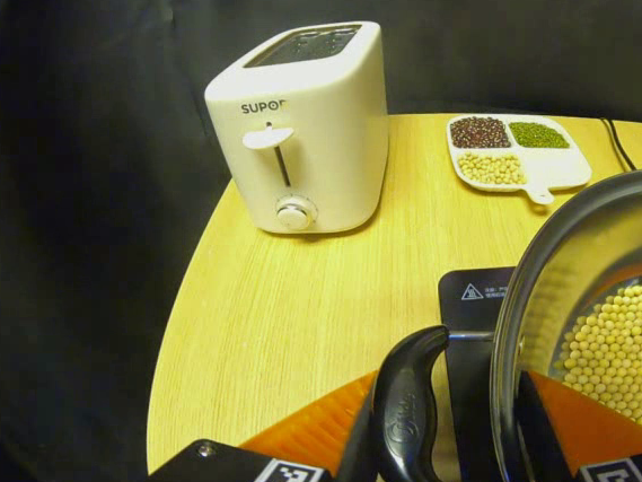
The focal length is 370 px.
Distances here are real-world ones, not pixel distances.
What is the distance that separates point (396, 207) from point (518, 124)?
206mm

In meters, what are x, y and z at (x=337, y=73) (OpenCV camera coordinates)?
(0.003, -0.129, 0.226)

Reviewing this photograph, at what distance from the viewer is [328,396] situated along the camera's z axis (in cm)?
12.3

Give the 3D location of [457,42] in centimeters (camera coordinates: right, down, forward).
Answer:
(15.2, -29.2, 37.3)

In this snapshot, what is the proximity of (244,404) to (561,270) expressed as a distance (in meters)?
0.227

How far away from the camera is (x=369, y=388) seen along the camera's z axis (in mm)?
125

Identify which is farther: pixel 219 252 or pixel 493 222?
pixel 219 252

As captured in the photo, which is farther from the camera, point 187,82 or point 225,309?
point 187,82

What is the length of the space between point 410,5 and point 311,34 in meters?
0.134

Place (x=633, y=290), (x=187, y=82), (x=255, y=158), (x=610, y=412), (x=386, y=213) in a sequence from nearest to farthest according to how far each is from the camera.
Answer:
(x=610, y=412) < (x=633, y=290) < (x=255, y=158) < (x=386, y=213) < (x=187, y=82)

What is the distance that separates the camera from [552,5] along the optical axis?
279mm

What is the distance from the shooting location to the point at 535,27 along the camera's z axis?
12.44 inches

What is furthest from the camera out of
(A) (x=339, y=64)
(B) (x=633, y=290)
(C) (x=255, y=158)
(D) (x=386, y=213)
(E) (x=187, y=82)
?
(E) (x=187, y=82)

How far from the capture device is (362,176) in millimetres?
289

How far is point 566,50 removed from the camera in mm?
324

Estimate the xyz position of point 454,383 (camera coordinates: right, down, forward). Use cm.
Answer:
(6.7, 9.1, 17.5)

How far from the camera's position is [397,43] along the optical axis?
1.306 feet

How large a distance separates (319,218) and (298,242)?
1.34 inches

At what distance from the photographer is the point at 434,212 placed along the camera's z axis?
312 millimetres

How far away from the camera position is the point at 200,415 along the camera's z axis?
0.759 ft

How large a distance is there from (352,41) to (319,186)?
150 millimetres

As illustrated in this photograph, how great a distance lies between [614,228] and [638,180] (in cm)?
3.2

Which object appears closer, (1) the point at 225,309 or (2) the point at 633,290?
(2) the point at 633,290
